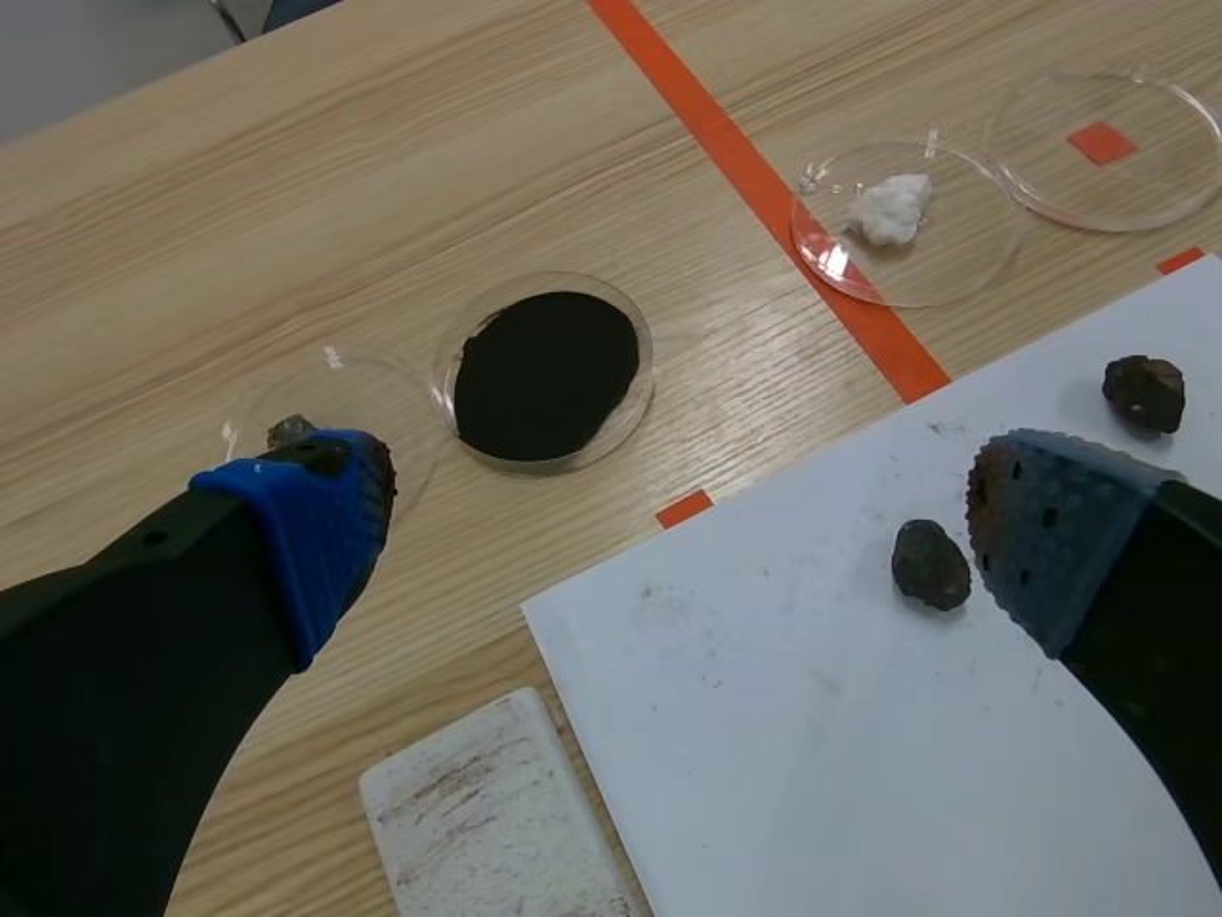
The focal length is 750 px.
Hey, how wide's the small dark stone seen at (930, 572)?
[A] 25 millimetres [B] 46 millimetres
A
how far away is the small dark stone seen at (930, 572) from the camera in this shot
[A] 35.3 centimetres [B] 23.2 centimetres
B
